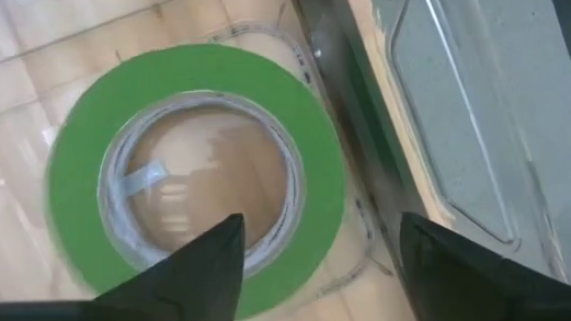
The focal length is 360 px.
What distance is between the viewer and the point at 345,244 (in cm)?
18.7

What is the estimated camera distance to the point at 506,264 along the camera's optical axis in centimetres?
7.2

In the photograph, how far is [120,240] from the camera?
0.14 metres

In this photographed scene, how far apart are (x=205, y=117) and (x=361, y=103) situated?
0.08 meters

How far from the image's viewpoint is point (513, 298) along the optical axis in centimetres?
5.9

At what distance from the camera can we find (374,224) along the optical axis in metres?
0.19

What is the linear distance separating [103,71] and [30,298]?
0.377 ft

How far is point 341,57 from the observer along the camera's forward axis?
175 millimetres

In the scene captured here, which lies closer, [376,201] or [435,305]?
[435,305]

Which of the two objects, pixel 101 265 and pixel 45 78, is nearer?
pixel 101 265

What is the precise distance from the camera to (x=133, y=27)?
0.572ft

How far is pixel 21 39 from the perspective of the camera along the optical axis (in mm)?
168

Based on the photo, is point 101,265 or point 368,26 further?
point 368,26

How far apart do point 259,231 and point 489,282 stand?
125mm

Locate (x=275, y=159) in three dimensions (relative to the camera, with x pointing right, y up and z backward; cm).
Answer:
(-0.5, 0.0, -18.1)

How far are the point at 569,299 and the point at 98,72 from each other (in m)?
0.19

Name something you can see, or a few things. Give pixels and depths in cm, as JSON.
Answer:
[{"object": "roll", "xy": [196, 176], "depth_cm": 17.8}]

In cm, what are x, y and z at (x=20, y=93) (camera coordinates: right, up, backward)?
(-12.4, 3.1, -16.8)
